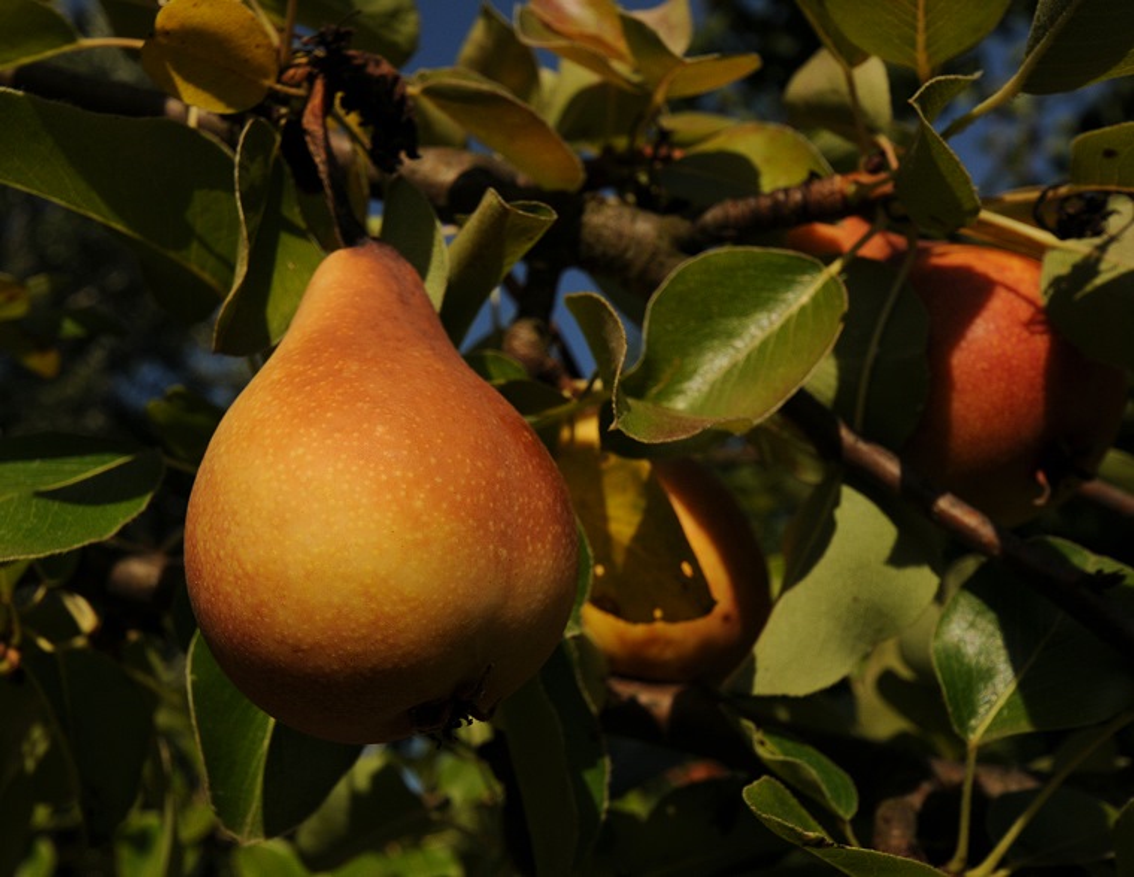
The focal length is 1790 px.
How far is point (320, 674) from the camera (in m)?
0.305
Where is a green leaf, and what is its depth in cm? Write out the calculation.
Position in the image: (264, 248)
Endpoints: (255, 352), (270, 126)
Size in pixels = sqrt((270 - 255)**2 + (352 - 126)**2) = 226 px
Physical size ~ 4.8 cm
Distance from the camera = focal length * physical size / size in pixels = 1790 * 4.8 / 226 = 38.0 cm
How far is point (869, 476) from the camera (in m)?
0.421
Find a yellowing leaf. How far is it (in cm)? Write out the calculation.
Position in the image: (502, 126)
Endpoints: (423, 73), (582, 181)
Size in pixels = sqrt((582 - 423)**2 + (181 - 73)**2) = 192 px
Physical size ~ 4.5 cm
Distance from the camera = focal length * physical size / size in pixels = 1790 * 4.5 / 192 = 42.0 cm
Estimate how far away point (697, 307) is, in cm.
40.2
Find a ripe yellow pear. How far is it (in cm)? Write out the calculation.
Position in the image: (378, 519)
Endpoints: (351, 251), (396, 739)
Size in pixels = sqrt((396 - 351)**2 + (739 - 251)**2) = 490 px
Physical size ~ 8.5 cm
Distance from the camera = focal length * physical size / size in pixels = 1790 * 8.5 / 490 = 31.1 cm
